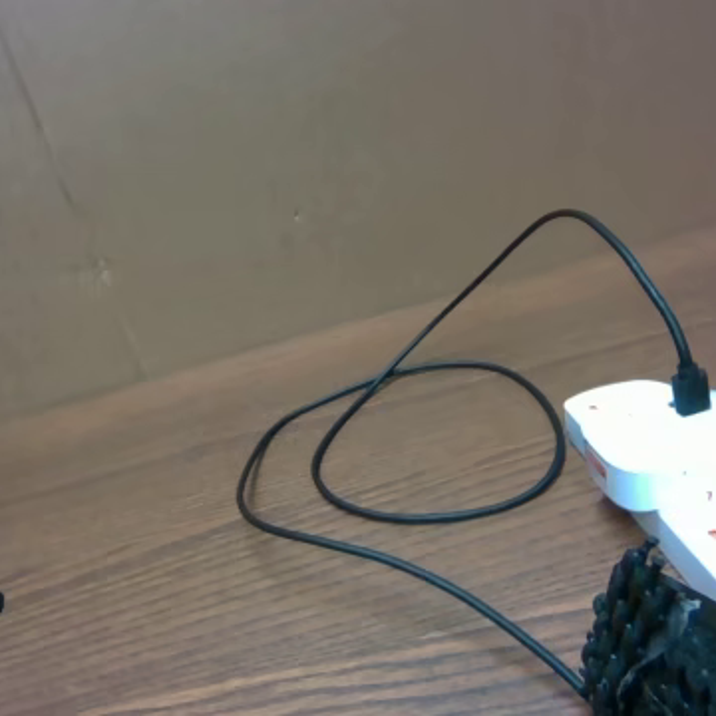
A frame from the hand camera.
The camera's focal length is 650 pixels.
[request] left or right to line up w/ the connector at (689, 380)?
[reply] right
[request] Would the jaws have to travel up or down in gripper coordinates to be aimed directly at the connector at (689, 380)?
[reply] down
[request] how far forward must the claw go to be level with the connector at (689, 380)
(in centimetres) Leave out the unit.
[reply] 19.1
